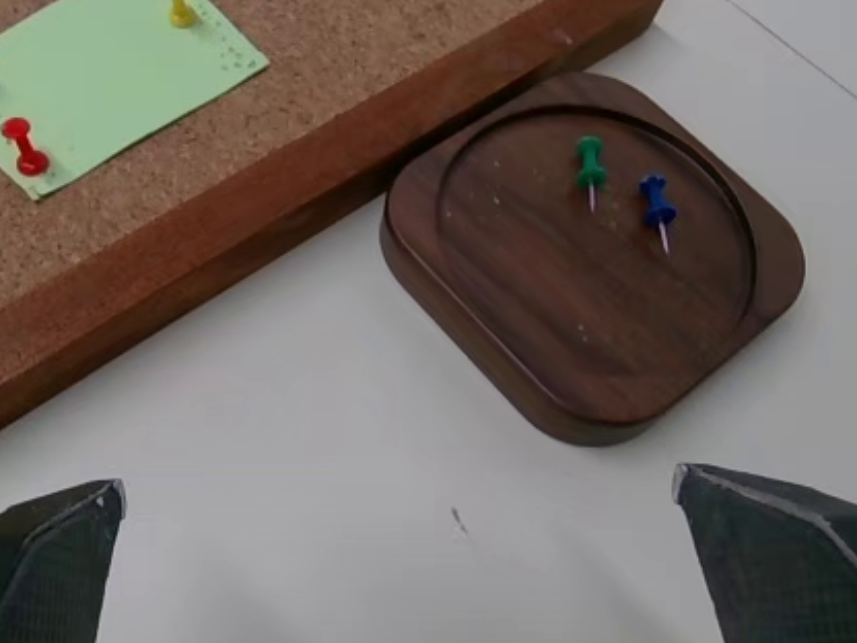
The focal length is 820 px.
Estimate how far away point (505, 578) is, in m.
0.179
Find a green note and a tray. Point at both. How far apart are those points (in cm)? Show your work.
Green note: pixel (95, 69), depth ≈ 21.1 cm
Tray: pixel (596, 250), depth ≈ 20.2 cm
Gap across the image ≈ 13.6 cm
Depth gap = 21.1 - 20.2 = 0.9 cm
Straight-line distance = sqrt(gap across the image^2 + depth gap^2) = sqrt(13.6^2 + 0.9^2) = 13.6 cm
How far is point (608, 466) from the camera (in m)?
0.191
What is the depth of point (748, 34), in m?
0.252
